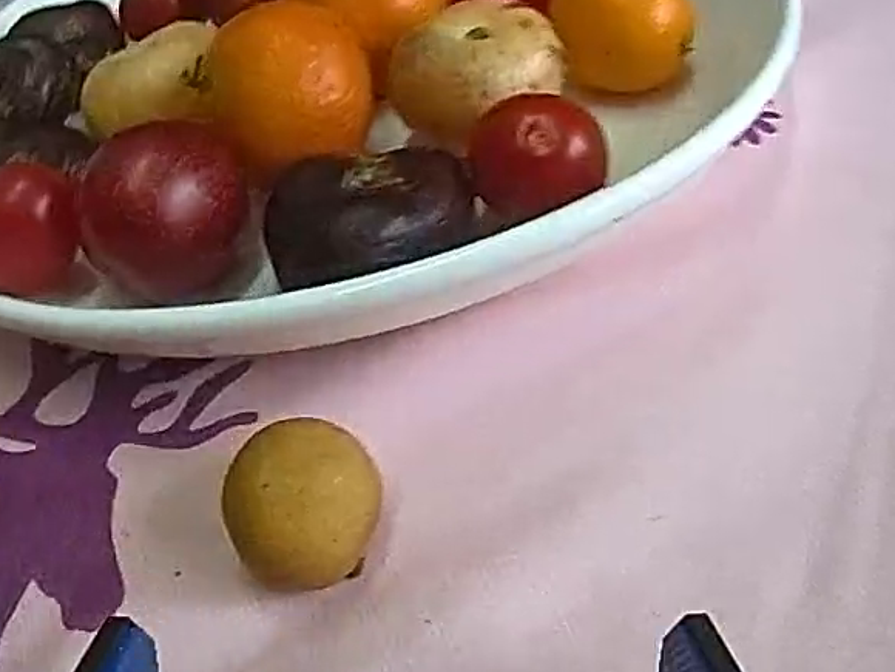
In the robot's view, is the orange fruit at (290,79) wider than 4.9 cm? True or false?
=> False.
For horizontal centring in the photo, must the orange fruit at (290,79) travel left or right?
=> Right.
